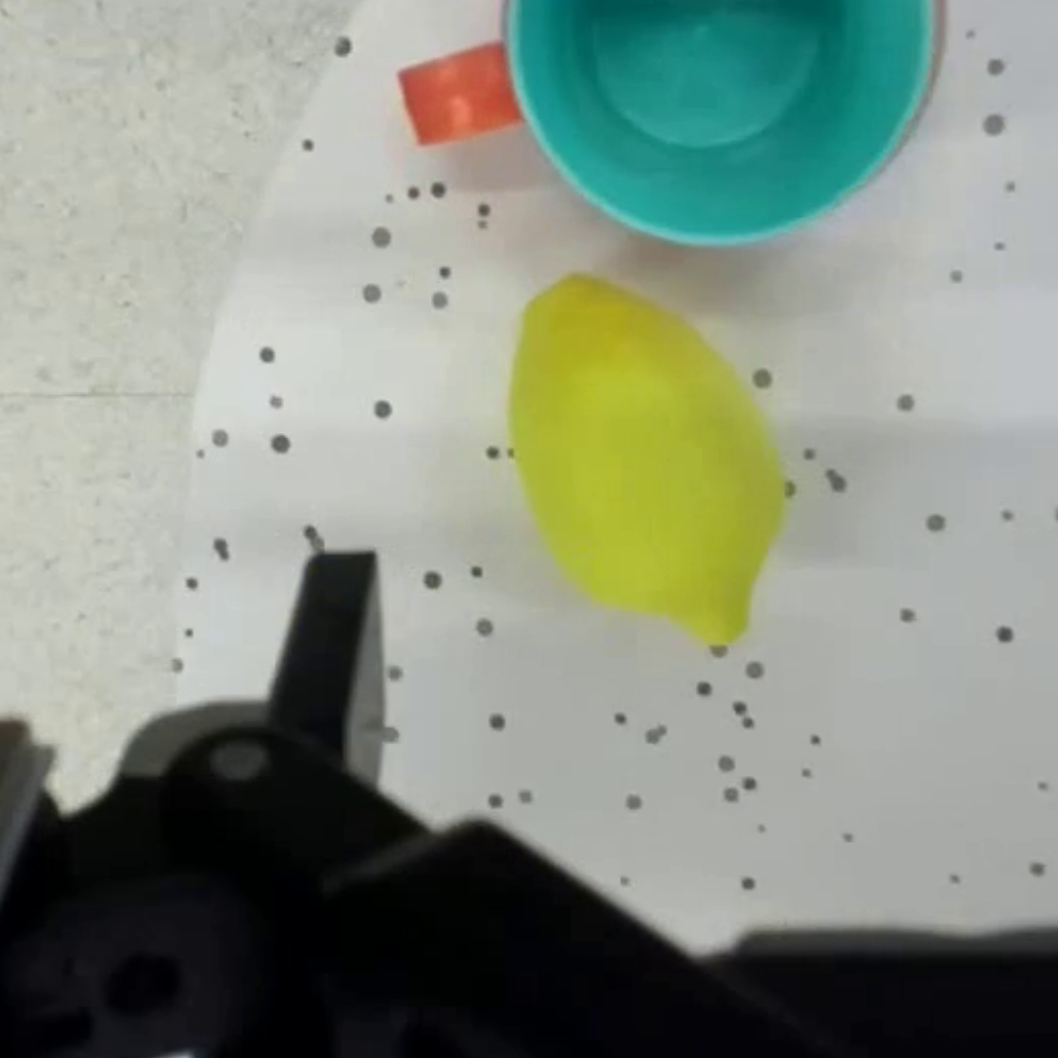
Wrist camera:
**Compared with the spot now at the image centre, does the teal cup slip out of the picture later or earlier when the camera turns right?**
later

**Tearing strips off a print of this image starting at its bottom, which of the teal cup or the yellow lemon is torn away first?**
the yellow lemon

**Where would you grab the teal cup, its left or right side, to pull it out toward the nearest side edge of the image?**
right

